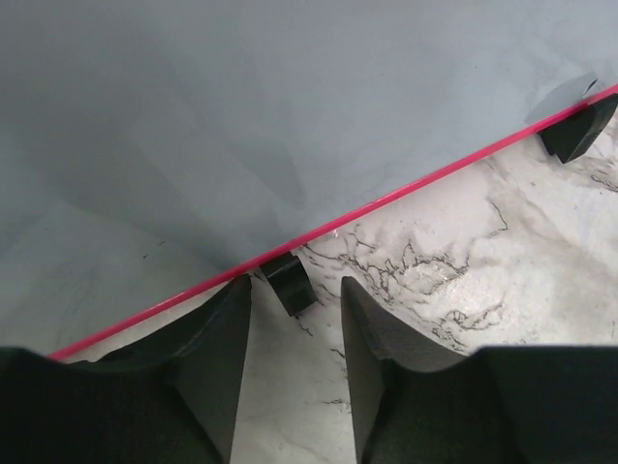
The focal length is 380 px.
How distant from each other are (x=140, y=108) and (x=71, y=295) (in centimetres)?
8.8

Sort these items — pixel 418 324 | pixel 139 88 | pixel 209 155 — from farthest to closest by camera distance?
pixel 418 324, pixel 209 155, pixel 139 88

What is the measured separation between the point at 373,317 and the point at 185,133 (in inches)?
3.70

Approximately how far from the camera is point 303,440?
16.2 cm

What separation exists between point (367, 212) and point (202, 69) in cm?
8.6

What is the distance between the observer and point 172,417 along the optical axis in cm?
6.4

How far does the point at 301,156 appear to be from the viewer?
0.519 ft

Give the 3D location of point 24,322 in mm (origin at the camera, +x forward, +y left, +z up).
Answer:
(158, 120, -38)

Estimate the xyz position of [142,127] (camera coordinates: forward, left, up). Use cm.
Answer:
(13.3, 5.8, 3.7)

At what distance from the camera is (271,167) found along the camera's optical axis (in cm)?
15.7

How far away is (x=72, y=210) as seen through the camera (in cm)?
14.5

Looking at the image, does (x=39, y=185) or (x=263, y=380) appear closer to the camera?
(x=39, y=185)

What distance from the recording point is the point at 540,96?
0.169 m

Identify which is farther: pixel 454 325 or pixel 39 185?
pixel 454 325

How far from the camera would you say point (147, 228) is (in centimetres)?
15.6

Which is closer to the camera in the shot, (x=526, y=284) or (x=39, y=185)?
(x=39, y=185)

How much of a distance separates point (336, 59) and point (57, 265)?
13.9cm

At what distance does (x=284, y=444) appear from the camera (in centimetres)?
16.1

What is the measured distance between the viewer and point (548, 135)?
0.174 m

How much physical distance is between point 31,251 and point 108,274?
0.096 feet

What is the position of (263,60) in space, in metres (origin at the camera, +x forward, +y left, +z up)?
(0.134, 0.016, 0.060)

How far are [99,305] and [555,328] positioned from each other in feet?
0.682

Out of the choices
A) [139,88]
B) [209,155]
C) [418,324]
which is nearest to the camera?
[139,88]
